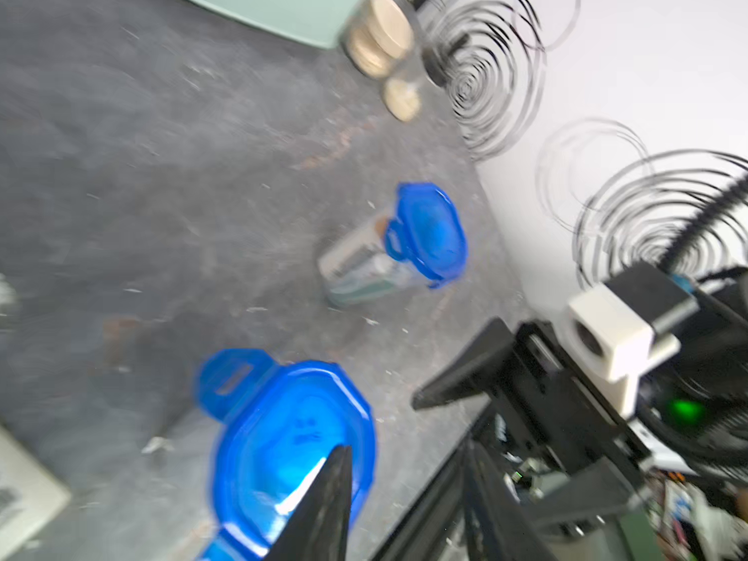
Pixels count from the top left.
How far does the hand need to go straight ahead to be even with the blue lid @ 426,236? Reply in plain English.
=> That'd be 196 millimeters.
What's the left-right separation from the fingertips to the blue lid @ 426,236? Reply in plain English.
=> Something like 18 millimeters right.
